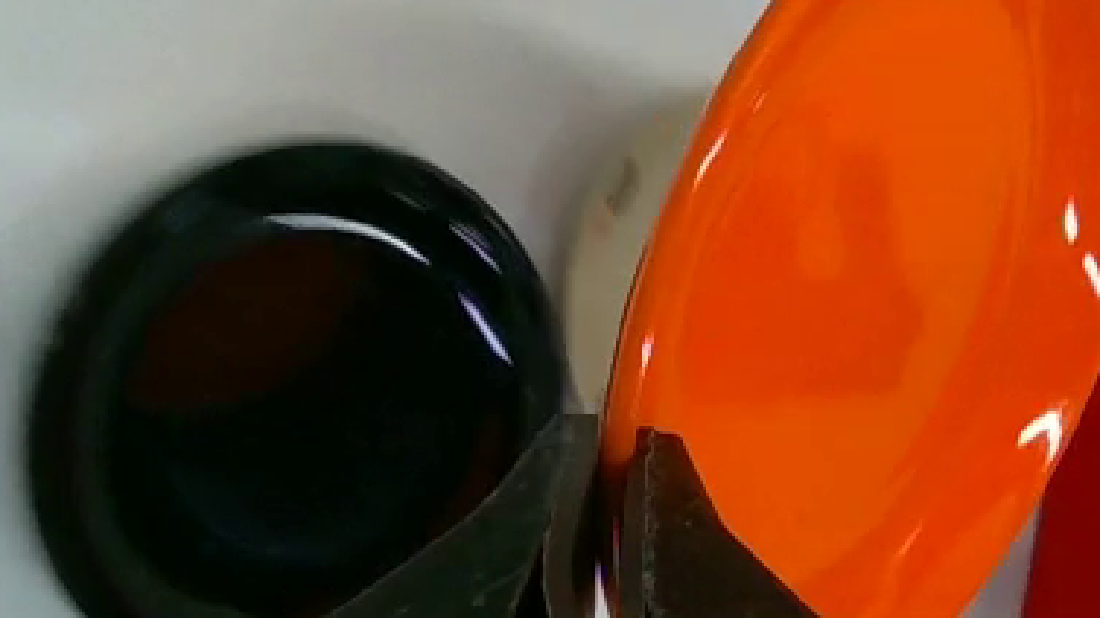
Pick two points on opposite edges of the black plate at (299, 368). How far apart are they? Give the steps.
Real size ≈ 14.1 cm
Edge pixels: (44, 544), (502, 227)
Apparent size = sqrt((502 - 44)^2 + (544 - 227)^2) = 557 px
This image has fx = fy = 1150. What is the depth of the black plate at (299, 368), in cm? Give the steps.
Depth = focal length * real size / apparent size = 1150 * 14.1 / 557 = 29.1 cm
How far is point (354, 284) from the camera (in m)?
0.316
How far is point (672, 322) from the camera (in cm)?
13.4
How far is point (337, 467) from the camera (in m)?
0.319
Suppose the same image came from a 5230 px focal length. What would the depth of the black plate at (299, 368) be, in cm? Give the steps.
Depth = focal length * real size / apparent size = 5230 * 14.1 / 557 = 132.4 cm
